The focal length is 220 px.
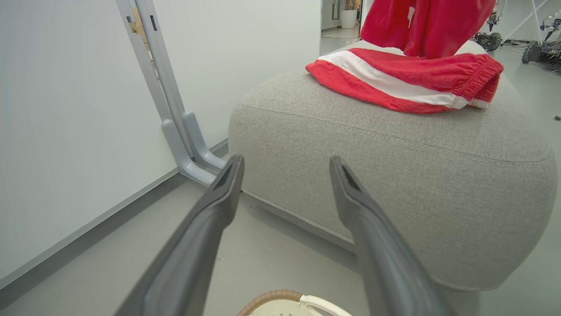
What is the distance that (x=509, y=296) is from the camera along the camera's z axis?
0.38 meters

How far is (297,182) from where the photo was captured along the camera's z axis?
393 mm

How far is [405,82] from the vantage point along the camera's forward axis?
0.30 metres

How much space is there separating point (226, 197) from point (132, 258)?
0.60m

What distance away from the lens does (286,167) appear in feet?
1.29

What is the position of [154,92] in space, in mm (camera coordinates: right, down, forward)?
(-343, -158, 576)

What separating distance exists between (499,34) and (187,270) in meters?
3.60

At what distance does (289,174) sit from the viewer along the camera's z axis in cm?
39.7

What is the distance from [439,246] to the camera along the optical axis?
0.960ft

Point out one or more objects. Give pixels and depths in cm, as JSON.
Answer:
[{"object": "grey metal post", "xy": [175, 109], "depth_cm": 63.7}, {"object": "grey seat", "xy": [394, 175], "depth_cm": 29.3}]

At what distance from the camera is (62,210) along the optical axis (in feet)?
1.52

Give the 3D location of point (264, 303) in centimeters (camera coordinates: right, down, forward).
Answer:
(-2.2, 21.0, 29.2)

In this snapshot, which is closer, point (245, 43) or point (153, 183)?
point (153, 183)

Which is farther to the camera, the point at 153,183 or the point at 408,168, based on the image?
the point at 153,183

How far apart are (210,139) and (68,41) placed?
1.451 feet

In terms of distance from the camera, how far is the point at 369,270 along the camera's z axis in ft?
0.21

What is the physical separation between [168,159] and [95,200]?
0.687 feet
